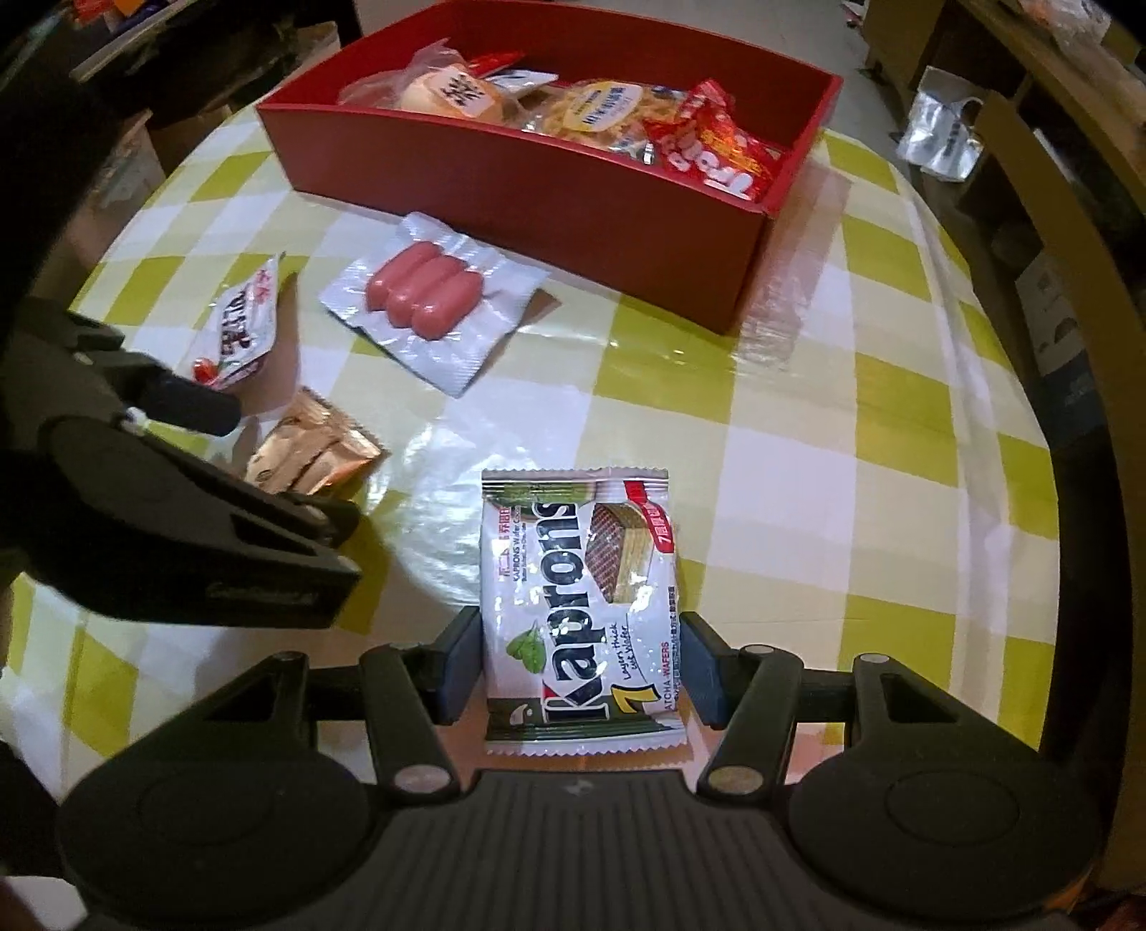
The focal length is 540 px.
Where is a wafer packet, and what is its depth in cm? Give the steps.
Location: (579, 551)
Edge pixels: (483, 614), (676, 606)
Apparent span = √((676 - 483)² + (614 - 606)²) = 193 px
True span ≈ 5.0 cm
Depth = focal length · true span / apparent span = 540 · 5.0 / 193 = 14.0 cm
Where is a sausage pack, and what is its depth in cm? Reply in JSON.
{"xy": [435, 296], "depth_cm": 20.5}
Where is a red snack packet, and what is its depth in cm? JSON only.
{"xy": [702, 143], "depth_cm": 21.0}
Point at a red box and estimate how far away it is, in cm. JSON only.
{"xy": [614, 221], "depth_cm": 18.4}
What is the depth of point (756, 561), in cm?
17.9
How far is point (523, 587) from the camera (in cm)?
13.6
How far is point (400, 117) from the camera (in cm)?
17.5
